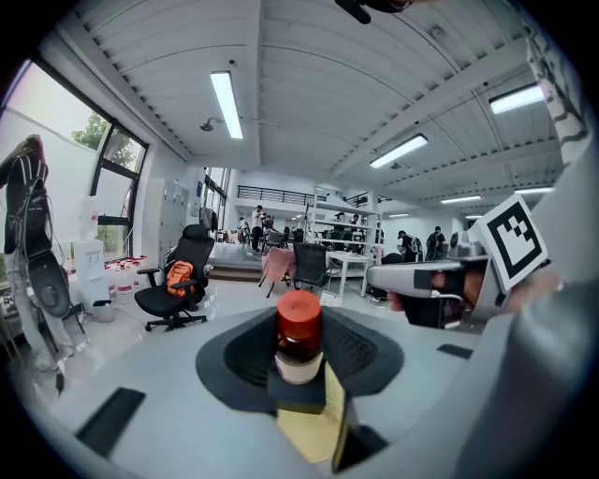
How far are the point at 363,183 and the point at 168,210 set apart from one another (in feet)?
15.702

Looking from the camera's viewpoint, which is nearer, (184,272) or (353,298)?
(184,272)

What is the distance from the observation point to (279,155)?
302.1 centimetres

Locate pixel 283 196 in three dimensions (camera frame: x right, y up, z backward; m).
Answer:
(-0.618, 1.597, -5.273)

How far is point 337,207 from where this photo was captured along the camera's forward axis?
3287 millimetres

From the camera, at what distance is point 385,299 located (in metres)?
2.255

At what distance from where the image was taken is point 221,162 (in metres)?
3.030

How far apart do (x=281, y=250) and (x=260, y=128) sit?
2159mm

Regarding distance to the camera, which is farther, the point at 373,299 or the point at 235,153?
the point at 235,153

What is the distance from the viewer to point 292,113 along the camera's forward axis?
170.7 centimetres

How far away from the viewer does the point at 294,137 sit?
229.6 cm

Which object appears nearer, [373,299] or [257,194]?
[373,299]

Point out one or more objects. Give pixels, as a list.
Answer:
- small bottle (299, 335)

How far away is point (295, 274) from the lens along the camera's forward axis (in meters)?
2.028

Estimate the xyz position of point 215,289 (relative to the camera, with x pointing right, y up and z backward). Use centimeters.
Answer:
(-142.1, -87.8, -211.5)

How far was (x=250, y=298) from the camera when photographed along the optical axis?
2.017 meters

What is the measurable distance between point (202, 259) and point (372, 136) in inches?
119.02

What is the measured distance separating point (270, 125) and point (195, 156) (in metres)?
2.355
